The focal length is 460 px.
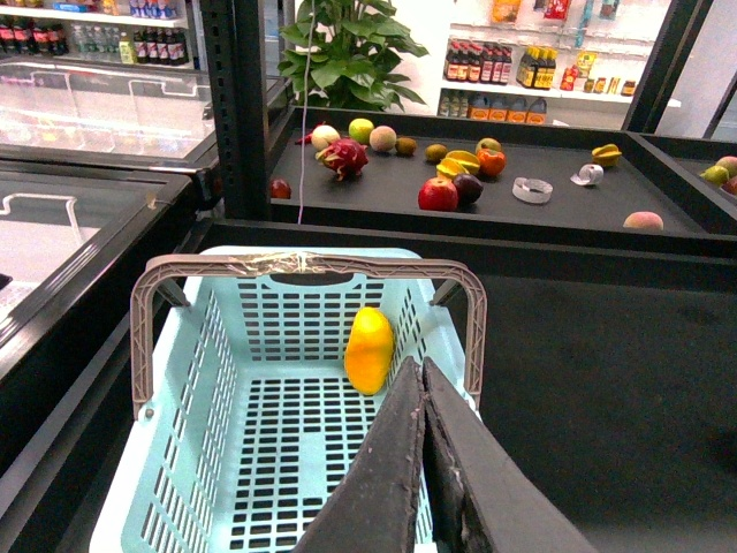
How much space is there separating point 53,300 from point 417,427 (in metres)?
0.610

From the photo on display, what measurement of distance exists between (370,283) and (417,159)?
3.069 ft

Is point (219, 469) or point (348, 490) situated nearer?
point (348, 490)

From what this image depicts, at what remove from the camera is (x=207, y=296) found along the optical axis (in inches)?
21.81

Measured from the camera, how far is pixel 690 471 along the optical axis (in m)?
0.599

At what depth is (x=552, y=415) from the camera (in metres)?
0.659

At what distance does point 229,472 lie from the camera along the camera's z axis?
53.2cm

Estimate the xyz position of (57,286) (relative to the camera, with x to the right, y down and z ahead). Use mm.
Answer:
(-401, 25, 563)

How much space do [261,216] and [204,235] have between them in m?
0.135

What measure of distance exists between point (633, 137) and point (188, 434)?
1.723 metres

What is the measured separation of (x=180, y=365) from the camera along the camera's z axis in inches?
17.12

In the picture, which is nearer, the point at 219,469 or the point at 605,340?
the point at 219,469

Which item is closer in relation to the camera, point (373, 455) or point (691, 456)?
point (373, 455)

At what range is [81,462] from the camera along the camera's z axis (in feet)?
1.576

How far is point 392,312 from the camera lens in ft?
2.132

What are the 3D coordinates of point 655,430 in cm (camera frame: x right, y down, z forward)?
(39.7, 23.4, 65.2)

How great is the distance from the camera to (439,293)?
491 millimetres

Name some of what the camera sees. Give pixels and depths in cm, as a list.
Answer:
- basket [173,462]: 39.2 cm
